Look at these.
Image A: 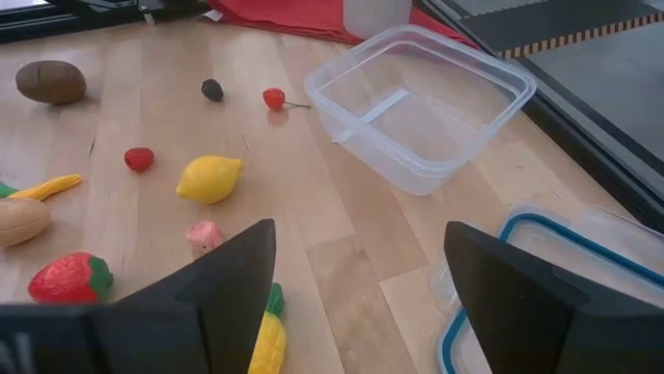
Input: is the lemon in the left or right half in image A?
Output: left
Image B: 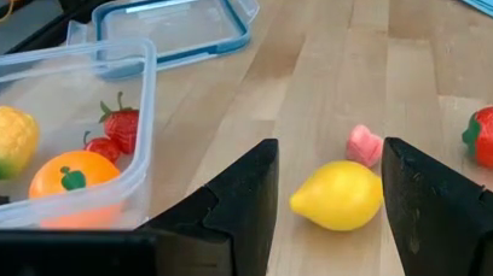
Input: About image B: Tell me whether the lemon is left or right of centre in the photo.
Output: right
